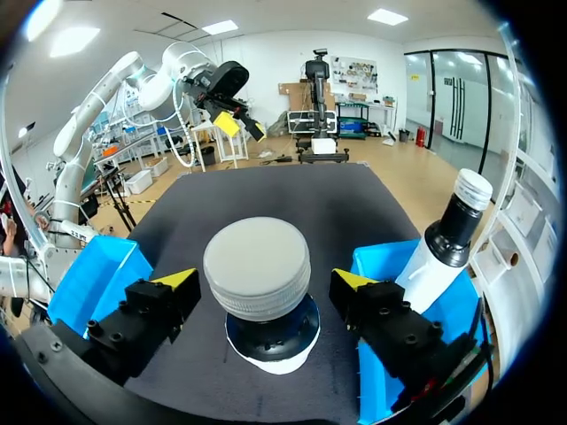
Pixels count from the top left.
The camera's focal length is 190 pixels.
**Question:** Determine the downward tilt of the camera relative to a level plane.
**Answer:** 37°.

